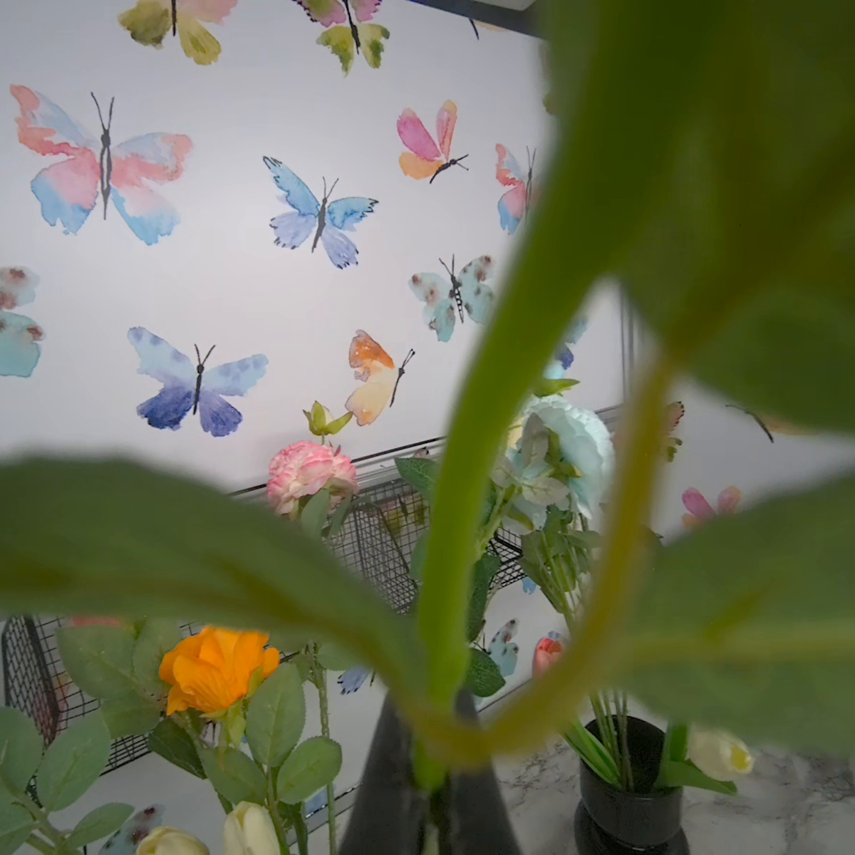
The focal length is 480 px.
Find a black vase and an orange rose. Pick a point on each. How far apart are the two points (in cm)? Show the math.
Black vase: pixel (626, 821), depth ≈ 42.7 cm
Orange rose: pixel (208, 669), depth ≈ 31.1 cm
Gap in the image plane ≈ 37.0 cm
Depth gap = 42.7 − 31.1 = 11.6 cm
Distance = √(gap in the image plane² + depth gap²) = √(37.0² + 11.6²) = 38.8 cm
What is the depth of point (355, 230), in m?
0.594
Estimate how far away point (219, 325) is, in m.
0.522
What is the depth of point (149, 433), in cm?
49.7
